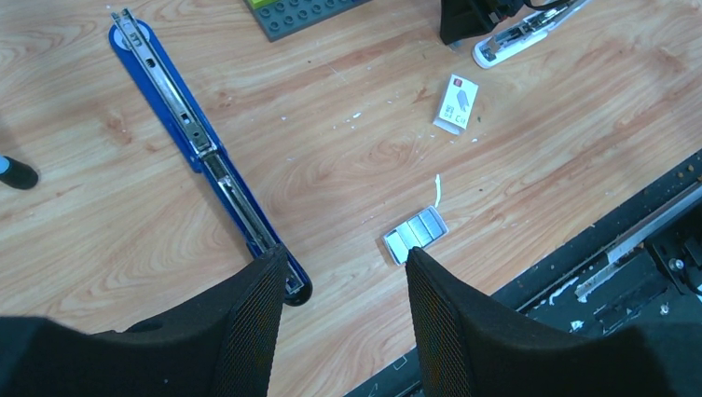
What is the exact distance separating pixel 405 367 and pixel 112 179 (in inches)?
11.44

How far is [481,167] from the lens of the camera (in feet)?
1.344

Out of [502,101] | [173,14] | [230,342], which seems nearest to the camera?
[230,342]

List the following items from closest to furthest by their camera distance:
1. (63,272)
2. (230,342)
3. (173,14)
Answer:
(230,342) < (63,272) < (173,14)

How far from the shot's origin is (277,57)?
1.260 ft

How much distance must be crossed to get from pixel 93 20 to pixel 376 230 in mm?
311

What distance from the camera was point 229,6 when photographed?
1.262ft

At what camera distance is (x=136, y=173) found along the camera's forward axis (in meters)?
0.328

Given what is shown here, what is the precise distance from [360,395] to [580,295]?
0.243m

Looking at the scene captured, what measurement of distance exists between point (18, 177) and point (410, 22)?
1.249ft

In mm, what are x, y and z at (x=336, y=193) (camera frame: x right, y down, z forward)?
(-14, -4, 366)

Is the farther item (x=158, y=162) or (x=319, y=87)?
(x=319, y=87)

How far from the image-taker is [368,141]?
0.386m

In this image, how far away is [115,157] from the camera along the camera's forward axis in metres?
0.327

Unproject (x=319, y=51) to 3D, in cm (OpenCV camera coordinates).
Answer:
(-3.1, -14.4, 39.6)

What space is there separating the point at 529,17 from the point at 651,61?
20.2cm

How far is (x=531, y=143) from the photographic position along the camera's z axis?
0.432 m

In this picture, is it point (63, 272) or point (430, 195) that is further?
point (430, 195)

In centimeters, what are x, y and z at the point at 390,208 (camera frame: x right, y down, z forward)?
(3.6, 0.9, 37.5)

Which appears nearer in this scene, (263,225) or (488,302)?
(488,302)

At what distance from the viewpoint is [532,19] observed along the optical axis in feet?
1.428

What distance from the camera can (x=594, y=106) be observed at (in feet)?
1.528

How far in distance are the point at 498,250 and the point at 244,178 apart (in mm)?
249
